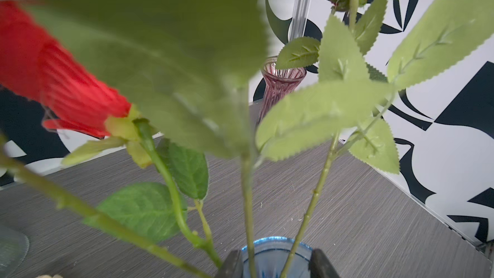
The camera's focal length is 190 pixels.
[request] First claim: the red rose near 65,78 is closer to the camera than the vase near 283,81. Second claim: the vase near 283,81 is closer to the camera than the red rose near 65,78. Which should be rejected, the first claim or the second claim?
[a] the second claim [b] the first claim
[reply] a
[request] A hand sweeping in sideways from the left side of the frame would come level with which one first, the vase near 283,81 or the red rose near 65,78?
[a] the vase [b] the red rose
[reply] b
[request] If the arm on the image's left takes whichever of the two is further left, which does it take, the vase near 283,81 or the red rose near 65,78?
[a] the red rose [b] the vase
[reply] a
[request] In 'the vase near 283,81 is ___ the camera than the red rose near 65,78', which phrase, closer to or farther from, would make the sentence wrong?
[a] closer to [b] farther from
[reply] a
